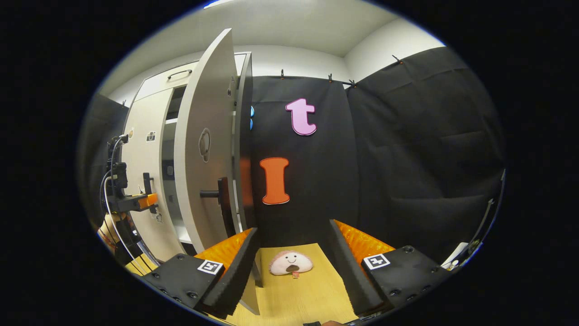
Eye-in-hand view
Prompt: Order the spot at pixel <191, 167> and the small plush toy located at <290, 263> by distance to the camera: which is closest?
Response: The spot at pixel <191, 167>.

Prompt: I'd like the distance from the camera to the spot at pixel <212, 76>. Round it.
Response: Roughly 11 centimeters.

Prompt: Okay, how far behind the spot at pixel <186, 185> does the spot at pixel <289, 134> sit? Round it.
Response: It's 43 centimeters farther away.

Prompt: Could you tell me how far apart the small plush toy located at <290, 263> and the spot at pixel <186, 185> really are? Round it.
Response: That's roughly 42 centimeters.

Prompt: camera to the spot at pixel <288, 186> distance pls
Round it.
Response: About 51 centimeters from the camera.

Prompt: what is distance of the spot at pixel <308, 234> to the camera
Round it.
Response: Close to 51 centimeters.

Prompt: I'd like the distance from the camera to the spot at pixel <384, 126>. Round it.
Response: Roughly 46 centimeters.

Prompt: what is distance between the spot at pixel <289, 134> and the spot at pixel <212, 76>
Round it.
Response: approx 41 centimeters

